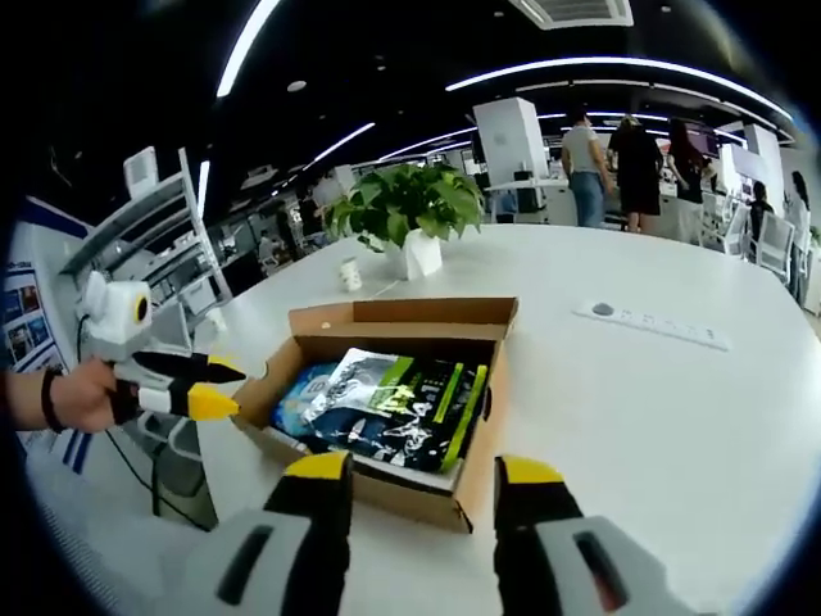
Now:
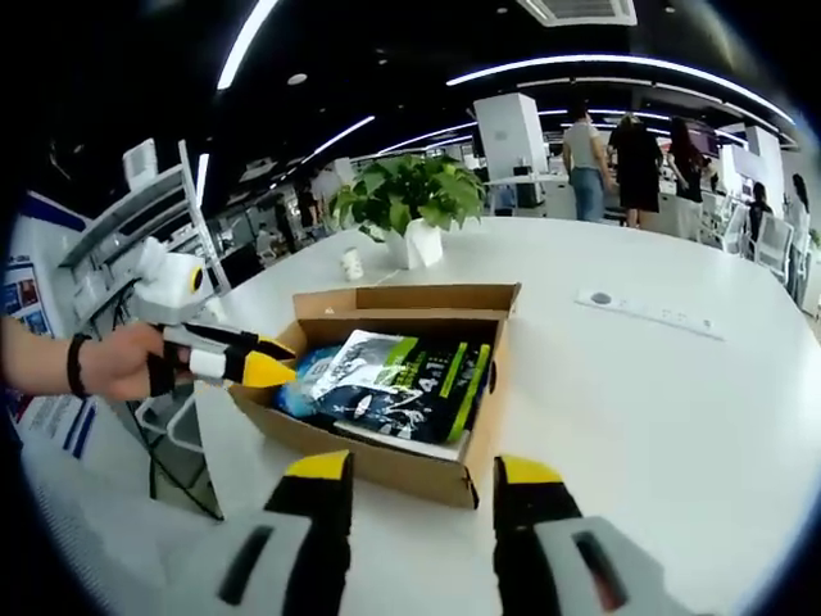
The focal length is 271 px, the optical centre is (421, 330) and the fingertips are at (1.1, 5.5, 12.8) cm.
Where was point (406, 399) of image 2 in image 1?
[400, 424]
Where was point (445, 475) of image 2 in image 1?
[439, 503]
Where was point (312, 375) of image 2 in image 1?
[308, 393]
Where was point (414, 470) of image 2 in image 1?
[409, 496]
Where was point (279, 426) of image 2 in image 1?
[275, 446]
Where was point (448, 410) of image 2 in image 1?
[442, 436]
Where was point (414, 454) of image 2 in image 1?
[408, 482]
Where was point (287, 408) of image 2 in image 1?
[284, 427]
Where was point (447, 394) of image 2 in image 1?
[441, 419]
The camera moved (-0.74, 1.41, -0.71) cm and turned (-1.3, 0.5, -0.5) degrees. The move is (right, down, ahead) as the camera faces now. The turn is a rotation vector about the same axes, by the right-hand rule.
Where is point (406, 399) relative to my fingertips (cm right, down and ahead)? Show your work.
Same point in image 1: (400, 424)
Lens distortion: too large to triangulate
Estimated depth ≈ 21.9 cm
Right of the camera ≈ -1.2 cm
Down from the camera ≈ 5.8 cm
Offset = (right, down, depth) − fingertips = (-1.2, 5.8, 21.9) − (1.1, 5.5, 12.8) = (-2.3, 0.3, 9.1) cm
Between the fingers? no
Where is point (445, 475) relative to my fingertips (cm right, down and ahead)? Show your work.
Same point in image 1: (439, 503)
Lens distortion: too large to triangulate
Estimated depth ≈ 15.4 cm
Right of the camera ≈ 1.5 cm
Down from the camera ≈ 9.2 cm
Offset = (right, down, depth) − fingertips = (1.5, 9.2, 15.4) − (1.1, 5.5, 12.8) = (0.4, 3.7, 2.6) cm
Between the fingers? no
